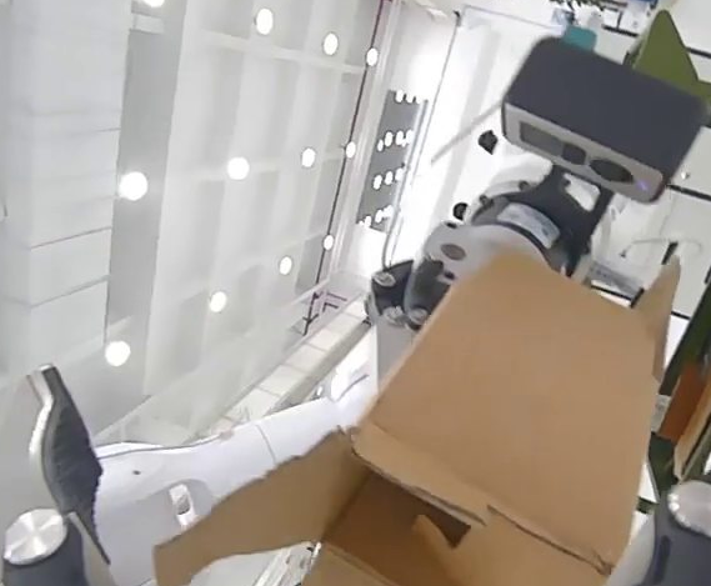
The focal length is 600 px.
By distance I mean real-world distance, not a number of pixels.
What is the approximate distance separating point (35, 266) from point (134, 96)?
144.1 cm

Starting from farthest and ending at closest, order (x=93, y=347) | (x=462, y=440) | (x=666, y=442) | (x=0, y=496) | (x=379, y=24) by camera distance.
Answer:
(x=379, y=24)
(x=93, y=347)
(x=666, y=442)
(x=462, y=440)
(x=0, y=496)

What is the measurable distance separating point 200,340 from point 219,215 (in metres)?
1.125

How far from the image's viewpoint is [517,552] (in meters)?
0.172

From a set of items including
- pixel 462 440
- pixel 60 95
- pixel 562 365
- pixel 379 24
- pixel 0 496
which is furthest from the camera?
pixel 379 24

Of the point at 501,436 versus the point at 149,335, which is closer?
the point at 501,436

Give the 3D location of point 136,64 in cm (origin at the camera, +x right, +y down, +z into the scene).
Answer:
(-160.1, -169.0, 448.5)

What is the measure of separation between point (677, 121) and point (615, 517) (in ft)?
0.421

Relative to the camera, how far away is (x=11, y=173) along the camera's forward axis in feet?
12.880

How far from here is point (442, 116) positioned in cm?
605.2

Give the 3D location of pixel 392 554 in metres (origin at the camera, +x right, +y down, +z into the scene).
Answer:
(0.013, 0.094, 0.213)

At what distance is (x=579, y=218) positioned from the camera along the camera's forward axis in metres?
0.285

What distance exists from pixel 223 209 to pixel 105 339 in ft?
4.733

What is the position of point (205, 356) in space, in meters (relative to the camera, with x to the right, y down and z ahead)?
(-1.388, 0.557, 5.573)

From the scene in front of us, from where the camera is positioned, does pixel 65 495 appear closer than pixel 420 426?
Yes

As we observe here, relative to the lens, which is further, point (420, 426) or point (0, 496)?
point (420, 426)

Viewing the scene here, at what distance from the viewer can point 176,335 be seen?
204.94 inches

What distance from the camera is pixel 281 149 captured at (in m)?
5.641

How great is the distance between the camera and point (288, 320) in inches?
250.31

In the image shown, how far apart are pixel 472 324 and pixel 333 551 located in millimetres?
98

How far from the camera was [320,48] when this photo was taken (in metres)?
5.670

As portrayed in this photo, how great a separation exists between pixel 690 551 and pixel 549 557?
0.105 m

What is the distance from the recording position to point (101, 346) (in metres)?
4.612
